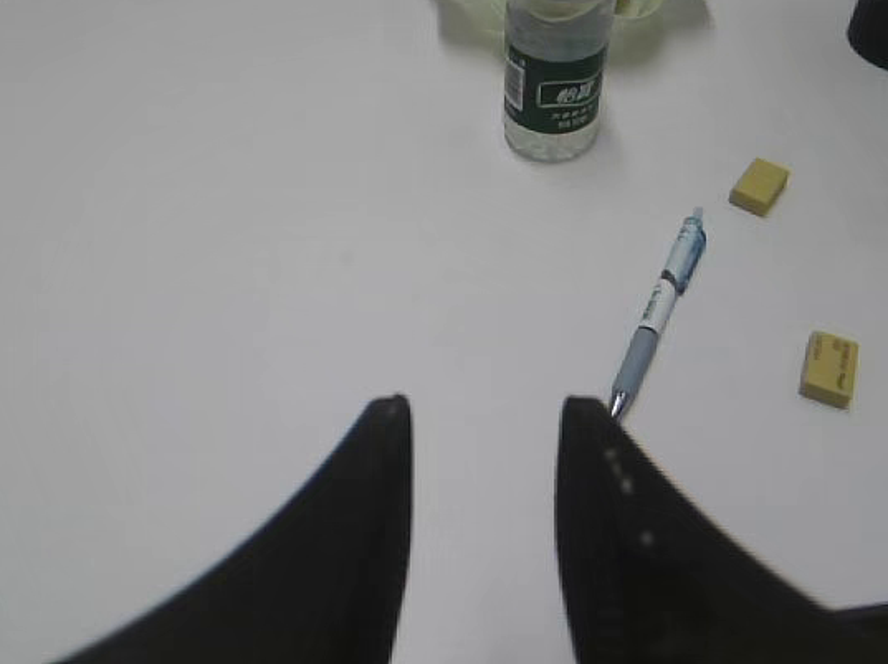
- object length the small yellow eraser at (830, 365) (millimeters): 33
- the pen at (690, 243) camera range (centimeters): 44.5
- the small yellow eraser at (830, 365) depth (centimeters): 38.8
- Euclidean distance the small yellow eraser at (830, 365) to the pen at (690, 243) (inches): 3.8
